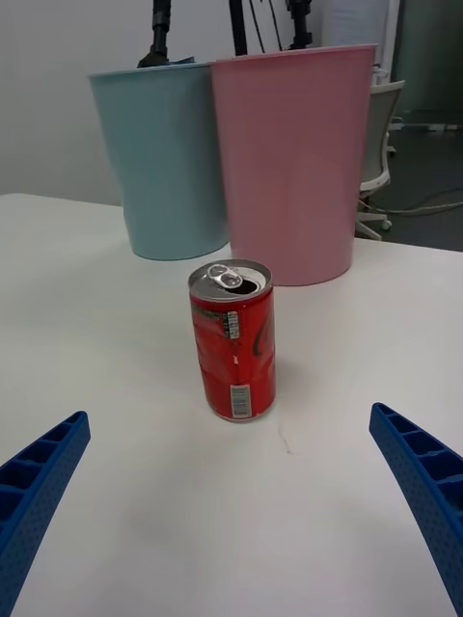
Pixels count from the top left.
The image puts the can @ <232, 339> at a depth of 22.7 cm.
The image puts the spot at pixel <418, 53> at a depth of 553.8 cm.
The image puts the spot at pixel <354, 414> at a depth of 26.7 cm.
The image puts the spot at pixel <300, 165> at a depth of 35.2 cm.
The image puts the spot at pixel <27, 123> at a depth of 140.5 cm.
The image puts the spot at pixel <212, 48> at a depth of 216.6 cm.
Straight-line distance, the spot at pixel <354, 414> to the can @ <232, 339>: 11.1 cm.
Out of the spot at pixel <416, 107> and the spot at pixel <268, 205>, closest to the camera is the spot at pixel <268, 205>.
